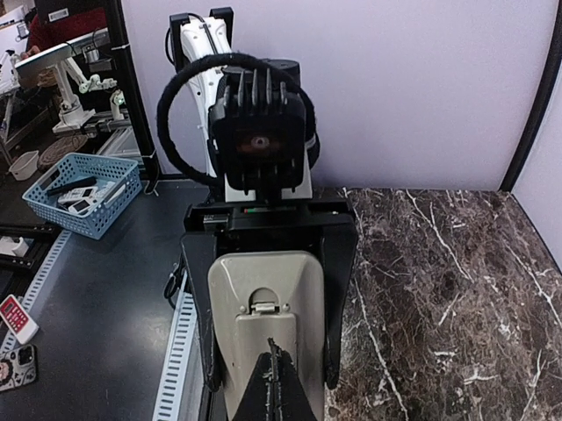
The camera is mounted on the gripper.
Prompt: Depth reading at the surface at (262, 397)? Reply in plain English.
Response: 0.066 meters.

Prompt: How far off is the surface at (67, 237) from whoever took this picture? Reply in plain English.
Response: 0.606 meters from the camera.

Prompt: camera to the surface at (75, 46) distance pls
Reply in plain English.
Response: Depth: 0.612 meters.

